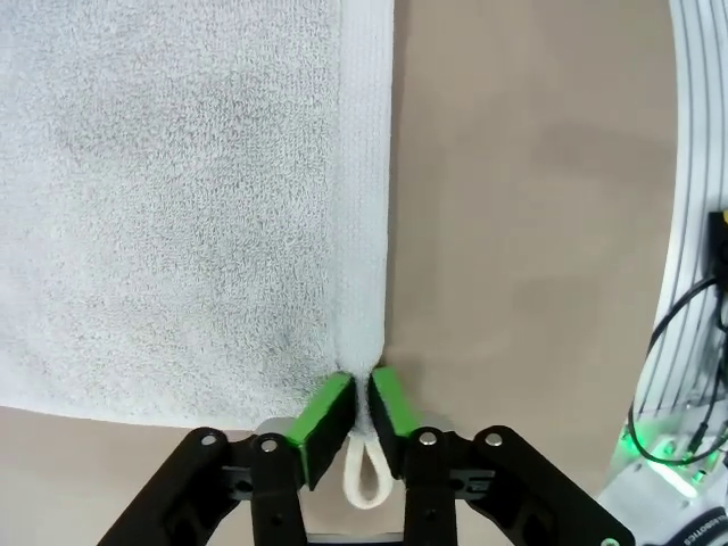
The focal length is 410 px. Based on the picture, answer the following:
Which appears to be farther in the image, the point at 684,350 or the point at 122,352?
the point at 684,350

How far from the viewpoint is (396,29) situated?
12.4 centimetres

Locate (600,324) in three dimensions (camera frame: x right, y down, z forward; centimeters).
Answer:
(10.5, 2.0, 16.1)

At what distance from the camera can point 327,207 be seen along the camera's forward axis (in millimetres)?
133

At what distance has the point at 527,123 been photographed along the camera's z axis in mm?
137

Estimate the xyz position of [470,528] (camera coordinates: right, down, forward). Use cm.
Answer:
(5.6, 12.9, 18.3)

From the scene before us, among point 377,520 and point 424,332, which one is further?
point 377,520

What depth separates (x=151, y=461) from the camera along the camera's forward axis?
0.155 metres

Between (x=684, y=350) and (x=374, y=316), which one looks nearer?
(x=374, y=316)

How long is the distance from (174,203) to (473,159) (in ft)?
0.342

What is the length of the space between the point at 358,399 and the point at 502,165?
100mm

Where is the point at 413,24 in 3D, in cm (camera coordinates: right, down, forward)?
(1.8, -8.9, 12.4)

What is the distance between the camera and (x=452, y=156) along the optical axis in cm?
13.7

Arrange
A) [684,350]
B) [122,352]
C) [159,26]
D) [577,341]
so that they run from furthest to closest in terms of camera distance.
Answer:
[684,350], [577,341], [122,352], [159,26]

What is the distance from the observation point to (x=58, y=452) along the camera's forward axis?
0.151 meters

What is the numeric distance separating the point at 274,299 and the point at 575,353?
0.419ft

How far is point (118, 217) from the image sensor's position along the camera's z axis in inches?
4.95

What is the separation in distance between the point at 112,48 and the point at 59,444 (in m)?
0.175

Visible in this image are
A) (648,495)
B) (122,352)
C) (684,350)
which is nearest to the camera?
(122,352)

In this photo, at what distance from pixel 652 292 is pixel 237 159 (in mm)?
185

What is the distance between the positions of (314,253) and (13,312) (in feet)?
0.437

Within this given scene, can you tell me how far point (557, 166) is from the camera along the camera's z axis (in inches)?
5.58

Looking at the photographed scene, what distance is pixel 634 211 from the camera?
15.0cm
